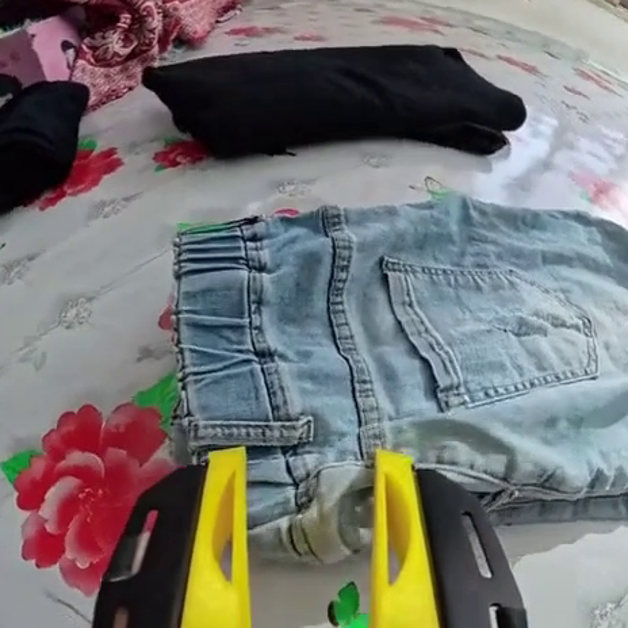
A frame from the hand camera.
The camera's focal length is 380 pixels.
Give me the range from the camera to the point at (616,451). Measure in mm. Approx. 198 millimeters
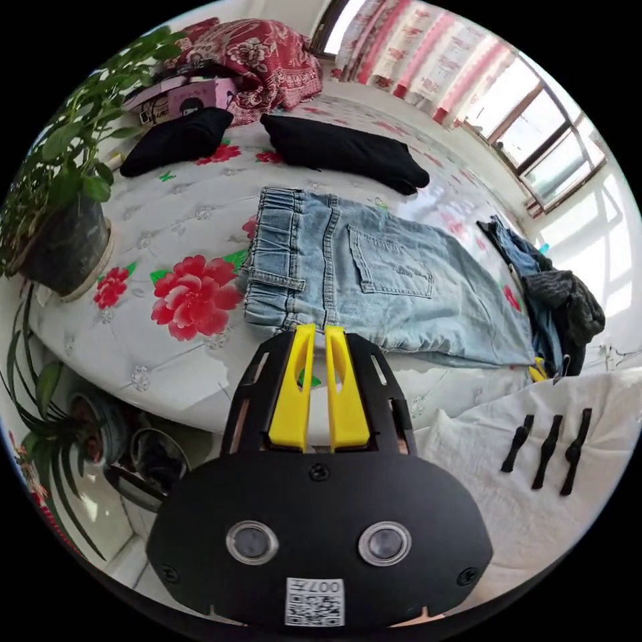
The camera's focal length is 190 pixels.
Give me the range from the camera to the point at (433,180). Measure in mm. Approx. 569 millimeters
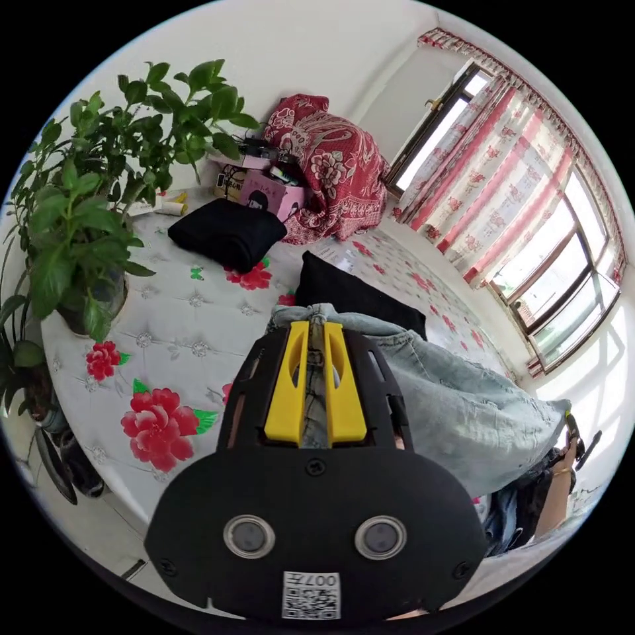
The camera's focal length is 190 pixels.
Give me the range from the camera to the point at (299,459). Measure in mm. Approx. 48 millimeters
